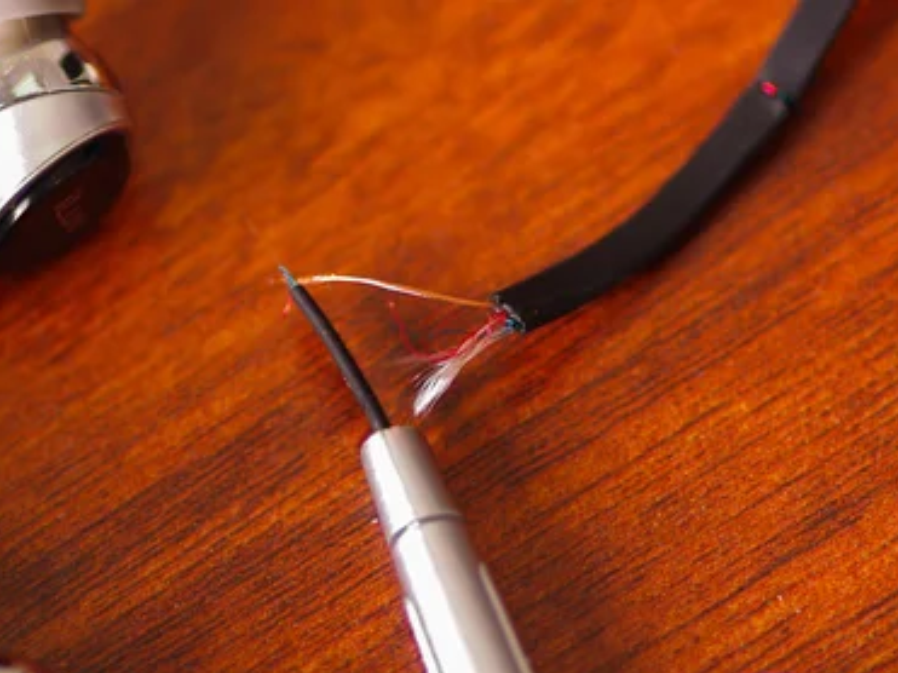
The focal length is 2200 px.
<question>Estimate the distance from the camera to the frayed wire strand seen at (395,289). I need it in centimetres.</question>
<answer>18.9 cm</answer>
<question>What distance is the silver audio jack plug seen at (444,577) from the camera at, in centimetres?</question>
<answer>16.6 cm</answer>
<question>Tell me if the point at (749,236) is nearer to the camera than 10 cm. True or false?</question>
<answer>False</answer>
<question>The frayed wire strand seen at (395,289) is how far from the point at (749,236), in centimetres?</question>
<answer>3.1 cm</answer>
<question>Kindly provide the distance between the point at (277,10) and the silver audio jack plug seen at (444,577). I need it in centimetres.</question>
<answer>6.5 cm</answer>
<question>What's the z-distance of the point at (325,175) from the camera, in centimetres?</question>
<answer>19.6 cm</answer>
